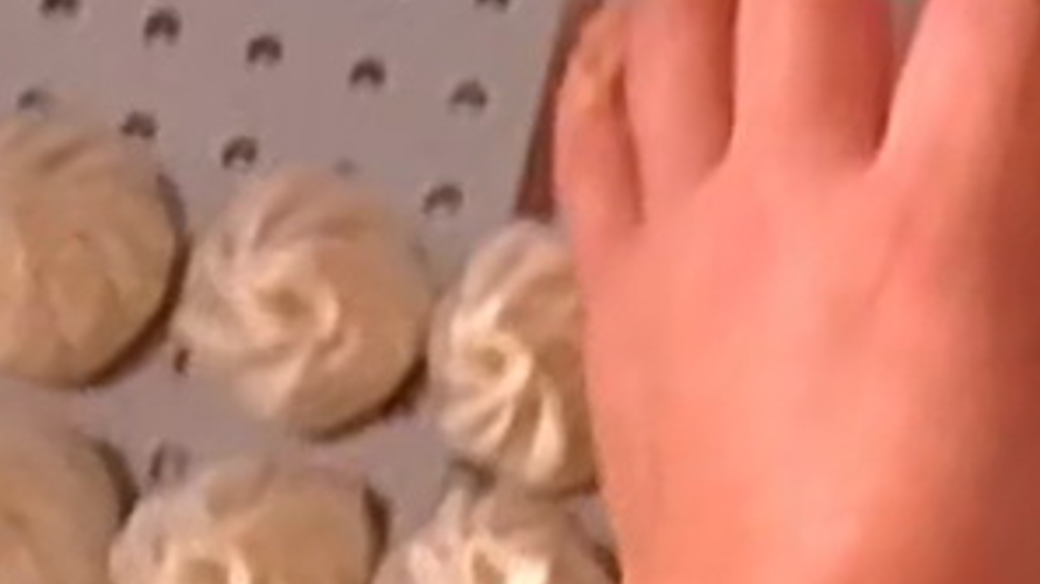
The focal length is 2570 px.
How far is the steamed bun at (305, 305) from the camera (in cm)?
39.9
